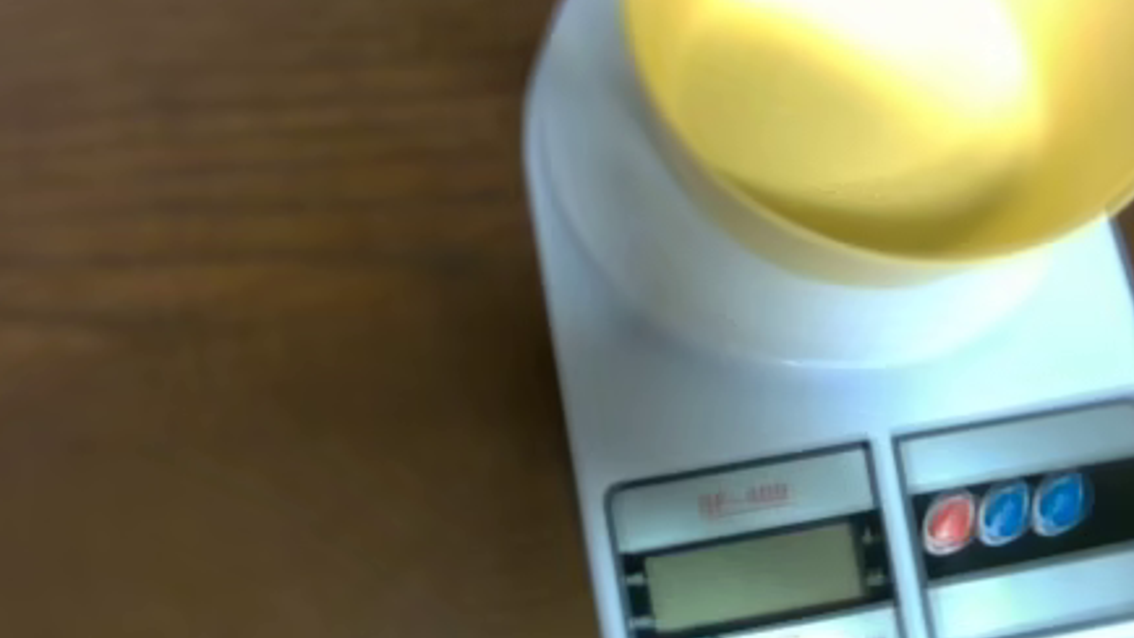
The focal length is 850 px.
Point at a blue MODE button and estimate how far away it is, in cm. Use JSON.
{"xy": [1062, 495], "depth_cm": 21.4}
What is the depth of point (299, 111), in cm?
25.2
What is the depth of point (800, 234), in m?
0.156
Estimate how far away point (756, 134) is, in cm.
20.6
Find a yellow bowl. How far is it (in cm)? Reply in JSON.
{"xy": [923, 98], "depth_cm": 21.1}
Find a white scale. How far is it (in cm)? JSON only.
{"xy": [887, 490], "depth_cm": 21.2}
